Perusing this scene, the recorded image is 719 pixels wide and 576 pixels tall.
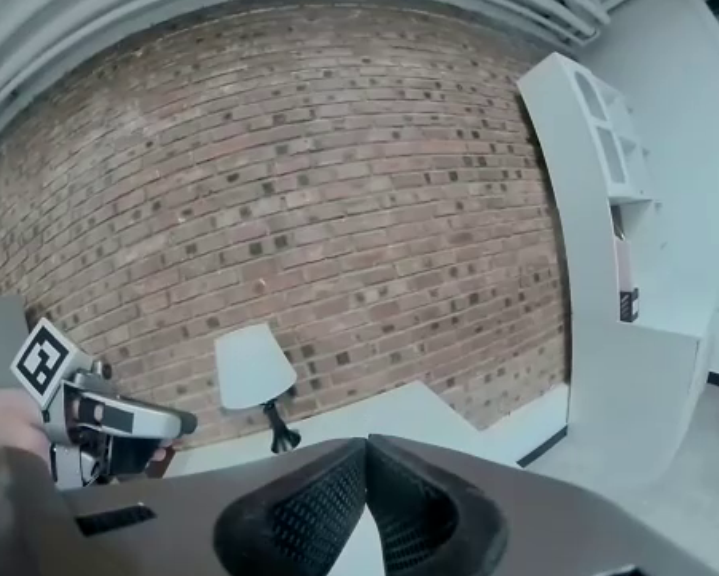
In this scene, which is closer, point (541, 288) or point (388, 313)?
point (388, 313)

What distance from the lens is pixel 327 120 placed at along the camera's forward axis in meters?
0.752

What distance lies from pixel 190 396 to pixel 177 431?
674 millimetres

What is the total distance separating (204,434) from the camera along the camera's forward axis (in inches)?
26.55

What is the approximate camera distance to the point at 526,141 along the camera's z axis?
936 mm

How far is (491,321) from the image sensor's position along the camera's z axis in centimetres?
89.4

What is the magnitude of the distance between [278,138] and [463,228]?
0.718m

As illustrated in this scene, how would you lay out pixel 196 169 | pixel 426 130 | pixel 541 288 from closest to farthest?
pixel 196 169 < pixel 426 130 < pixel 541 288

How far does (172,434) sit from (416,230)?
0.822m

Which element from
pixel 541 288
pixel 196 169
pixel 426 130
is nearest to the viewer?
pixel 196 169

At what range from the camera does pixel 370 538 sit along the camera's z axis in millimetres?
309

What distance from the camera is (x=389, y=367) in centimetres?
80.6

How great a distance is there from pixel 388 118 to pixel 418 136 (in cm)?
12.7

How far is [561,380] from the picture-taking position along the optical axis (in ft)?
3.325

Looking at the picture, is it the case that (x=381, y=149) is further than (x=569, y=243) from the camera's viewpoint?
No

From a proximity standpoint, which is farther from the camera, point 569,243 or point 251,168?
point 569,243

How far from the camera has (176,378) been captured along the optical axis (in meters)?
0.660

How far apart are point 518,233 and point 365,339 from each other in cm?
79.2

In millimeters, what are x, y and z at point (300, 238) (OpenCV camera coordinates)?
(-183, -155, 742)

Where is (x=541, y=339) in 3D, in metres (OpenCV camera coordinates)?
(0.869, 0.226, 0.963)

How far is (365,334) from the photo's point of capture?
78.8 centimetres

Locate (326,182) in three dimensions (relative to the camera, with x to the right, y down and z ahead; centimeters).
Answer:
(-10.8, -34.0, 75.5)

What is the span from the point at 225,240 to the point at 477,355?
998mm
